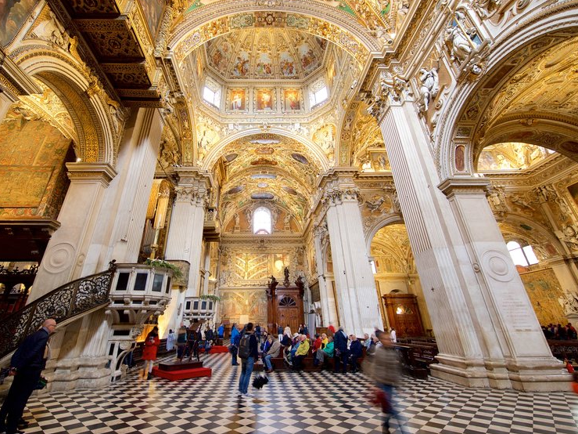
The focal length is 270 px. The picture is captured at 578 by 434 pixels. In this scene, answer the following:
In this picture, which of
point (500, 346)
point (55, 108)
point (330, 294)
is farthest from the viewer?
point (330, 294)

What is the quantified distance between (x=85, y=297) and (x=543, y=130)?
13.7 m

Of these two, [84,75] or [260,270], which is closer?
[84,75]

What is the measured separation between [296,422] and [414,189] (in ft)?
19.6

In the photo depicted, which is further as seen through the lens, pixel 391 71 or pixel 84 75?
pixel 391 71

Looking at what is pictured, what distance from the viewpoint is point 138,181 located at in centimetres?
664

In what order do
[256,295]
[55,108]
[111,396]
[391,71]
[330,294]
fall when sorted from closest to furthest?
[111,396]
[55,108]
[391,71]
[330,294]
[256,295]

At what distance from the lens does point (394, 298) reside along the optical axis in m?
20.7

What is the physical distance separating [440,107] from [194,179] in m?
10.9

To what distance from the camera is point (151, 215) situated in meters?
11.5

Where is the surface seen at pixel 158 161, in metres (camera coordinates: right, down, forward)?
(-6.38, -2.65, 12.03)

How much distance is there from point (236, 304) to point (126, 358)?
16.0 meters

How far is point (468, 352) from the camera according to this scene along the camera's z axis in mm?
5883

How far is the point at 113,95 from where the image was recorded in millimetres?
6290

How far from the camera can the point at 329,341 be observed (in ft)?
29.1

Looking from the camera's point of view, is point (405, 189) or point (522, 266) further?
point (522, 266)

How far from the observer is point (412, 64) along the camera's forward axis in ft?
26.9

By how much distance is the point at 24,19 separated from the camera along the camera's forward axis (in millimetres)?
3629

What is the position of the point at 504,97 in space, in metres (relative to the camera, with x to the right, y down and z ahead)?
(5.18, -2.95, 7.26)

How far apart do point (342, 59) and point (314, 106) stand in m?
3.09

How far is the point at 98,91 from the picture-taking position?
226 inches

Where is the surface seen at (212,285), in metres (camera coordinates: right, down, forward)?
(-6.55, 5.64, 21.34)

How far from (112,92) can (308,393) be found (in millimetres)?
8251
